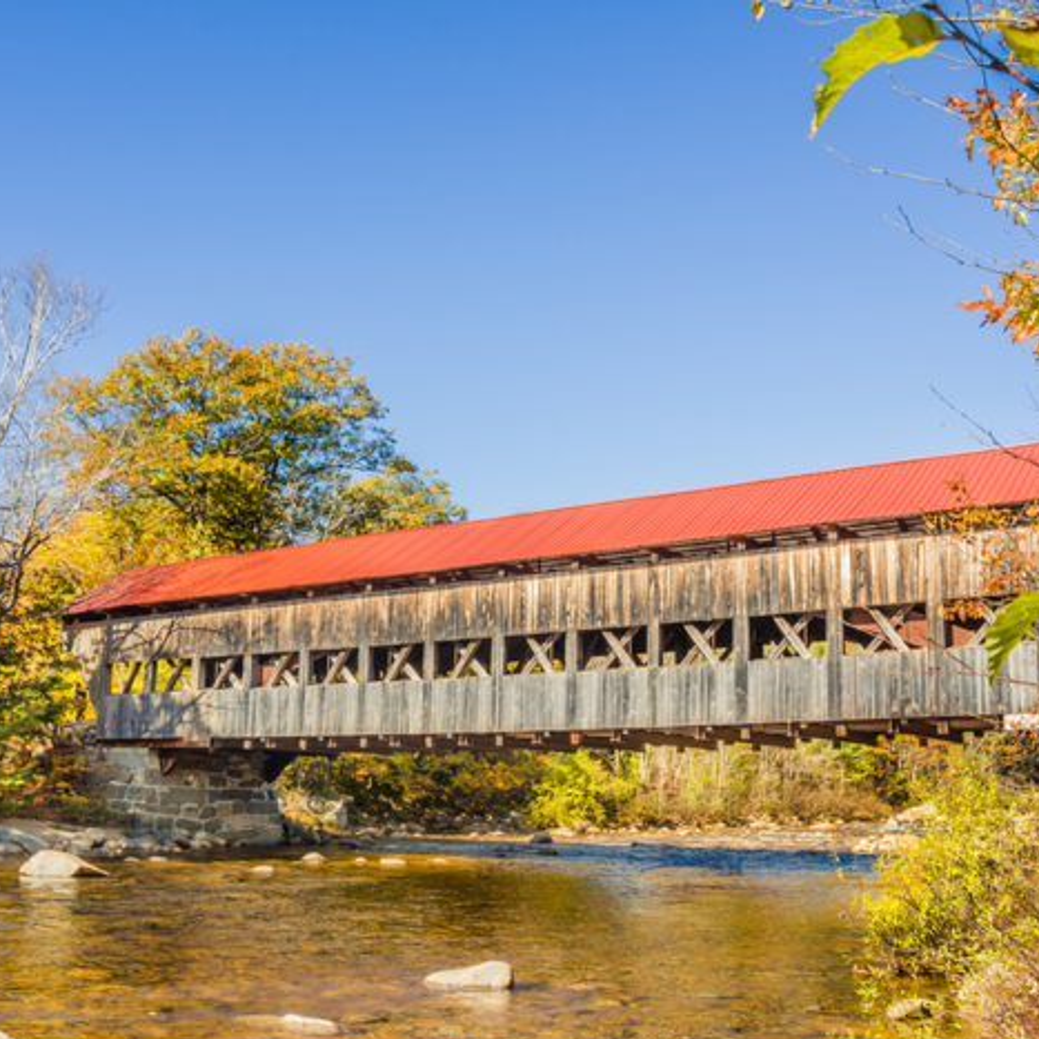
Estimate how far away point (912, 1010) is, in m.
6.223
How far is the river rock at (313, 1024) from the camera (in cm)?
620.7
